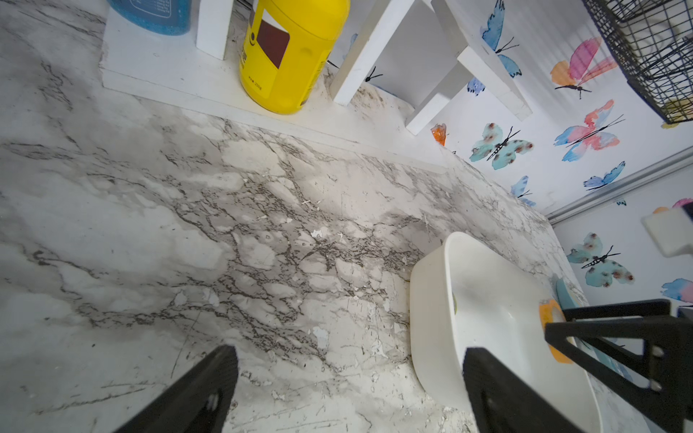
Question: Need depth of point (548, 195) from the camera. A rough figure will do. Reply in plain English.
Answer: About 688 mm.

Question: More than 100 mm between the camera and point (621, 312)? (Y/N)
Answer: Y

Question: Tell me if point (553, 361) is beyond 100 mm from the camera. (Y/N)
Answer: Y

Question: Measured from the camera, is point (389, 17) farther than point (169, 415)? (Y/N)
Answer: Y

